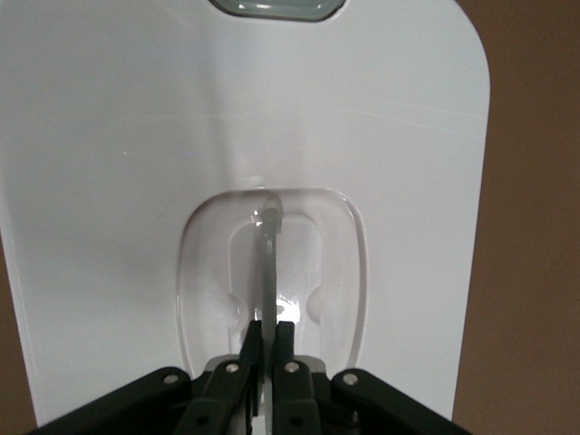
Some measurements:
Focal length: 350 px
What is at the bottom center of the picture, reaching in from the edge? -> My black gripper fingers
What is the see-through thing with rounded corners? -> A clear plastic piece, like a lid or shallow dish
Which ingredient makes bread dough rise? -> Yeast
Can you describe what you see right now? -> My black gripper is around a thin upright piece above a clear plastic item, which sits on a white board with rounded corners on a brown surface.
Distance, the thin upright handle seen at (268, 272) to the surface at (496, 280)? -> 33.4 cm
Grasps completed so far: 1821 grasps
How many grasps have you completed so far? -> 1821 grasps
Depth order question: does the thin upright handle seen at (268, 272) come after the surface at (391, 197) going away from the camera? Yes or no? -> no
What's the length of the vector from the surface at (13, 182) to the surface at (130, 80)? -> 7.5 cm
